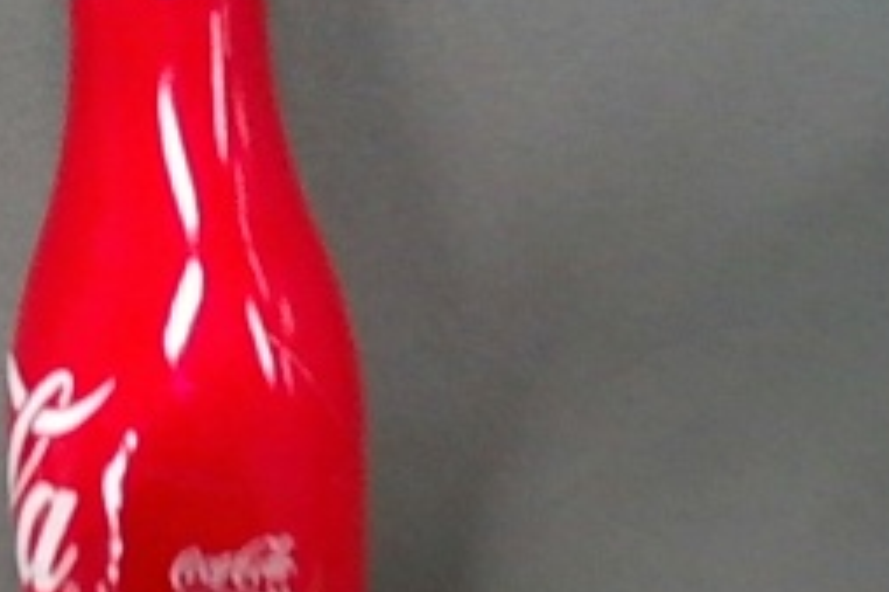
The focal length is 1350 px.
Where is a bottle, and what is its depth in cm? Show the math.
Pixel: (180, 376)
Opposite edges: (8, 496), (362, 486)
Size in the image = √((362 − 8)² + (496 − 486)²) = 354 px
Physical size ≈ 4.9 cm
Distance = focal length × physical size / size in the image = 1350 × 4.9 / 354 = 18.7 cm
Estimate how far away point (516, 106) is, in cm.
21.6
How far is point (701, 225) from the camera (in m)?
0.218
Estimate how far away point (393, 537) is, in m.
0.228
